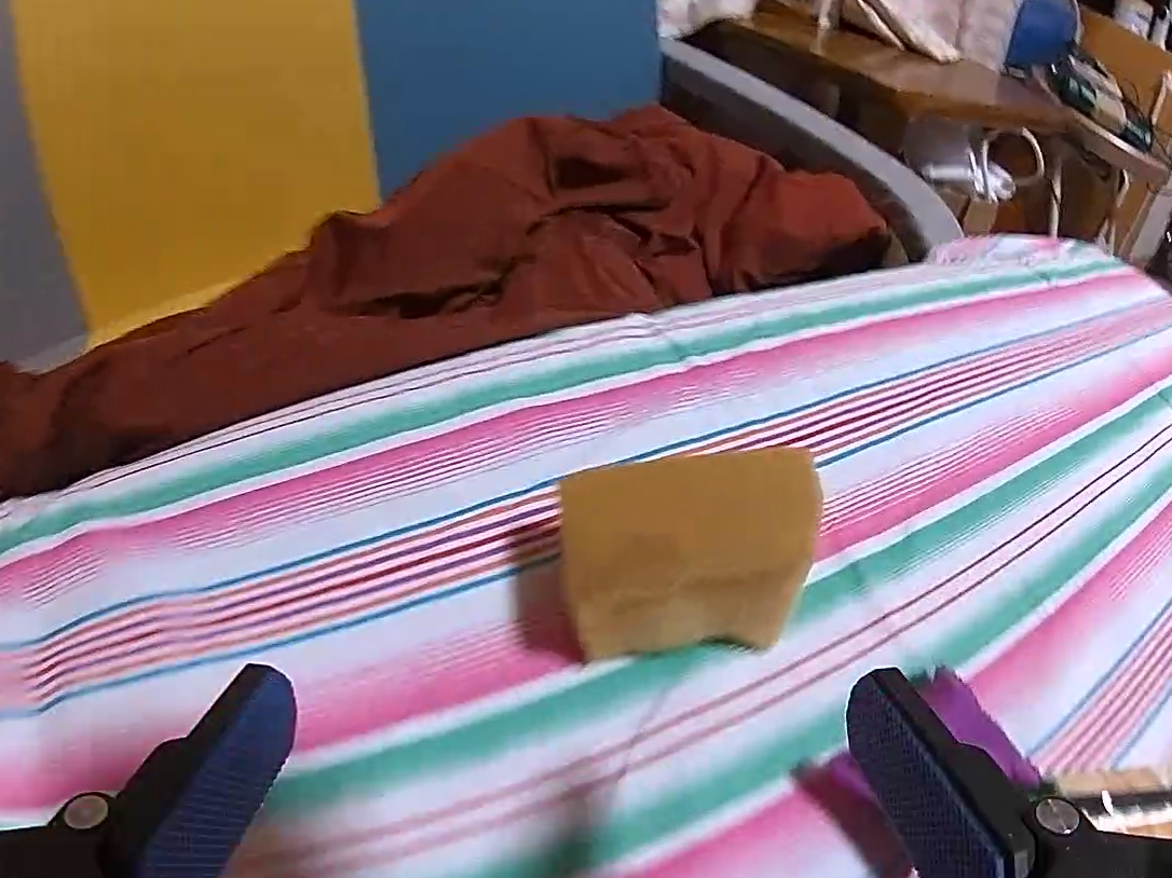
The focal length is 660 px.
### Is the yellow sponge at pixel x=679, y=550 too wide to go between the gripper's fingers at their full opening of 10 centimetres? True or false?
false

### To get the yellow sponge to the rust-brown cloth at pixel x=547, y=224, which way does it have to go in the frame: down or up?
up

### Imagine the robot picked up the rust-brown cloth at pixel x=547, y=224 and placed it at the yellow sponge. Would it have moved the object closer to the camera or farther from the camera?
closer

